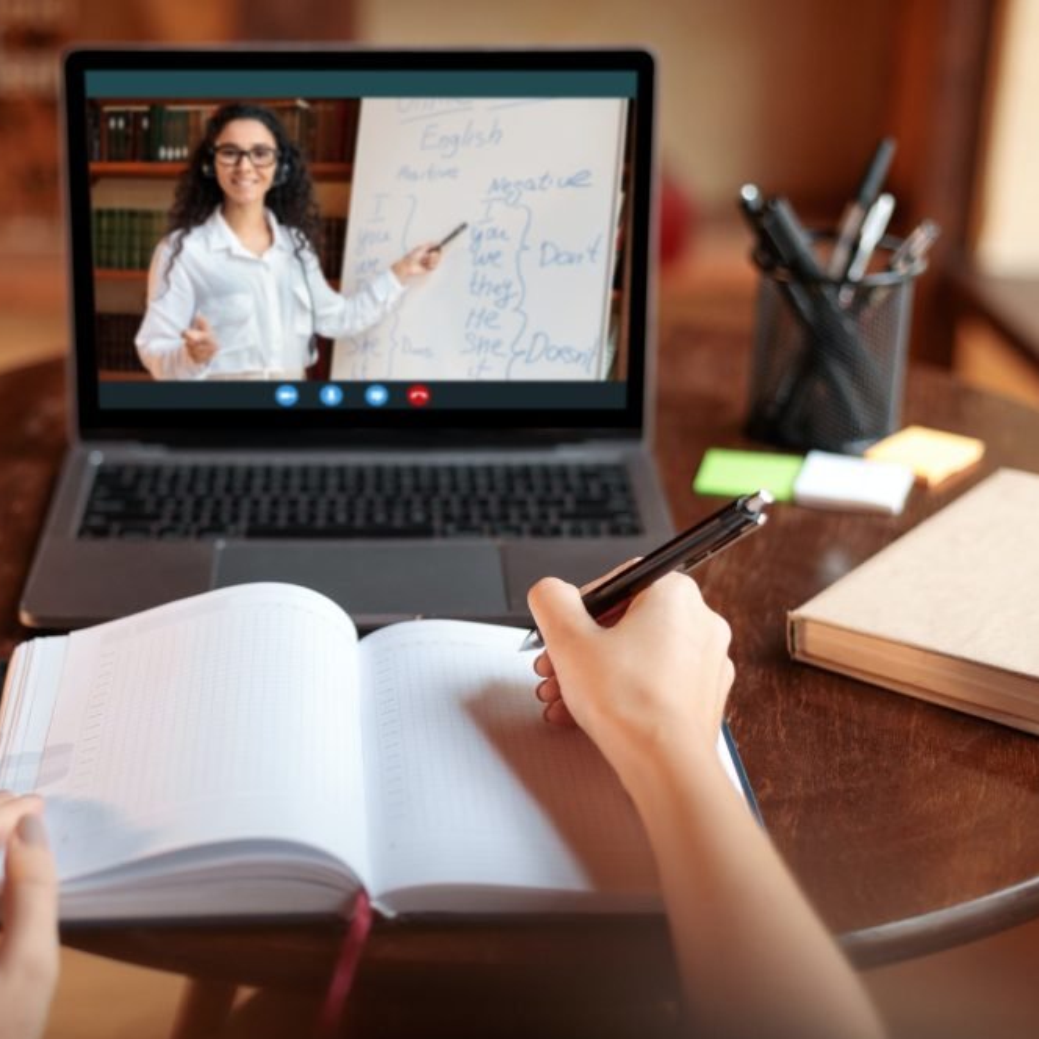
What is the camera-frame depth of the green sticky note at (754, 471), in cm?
112.1
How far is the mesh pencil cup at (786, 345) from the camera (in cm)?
114.0
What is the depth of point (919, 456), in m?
1.140
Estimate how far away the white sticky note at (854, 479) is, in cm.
107.3
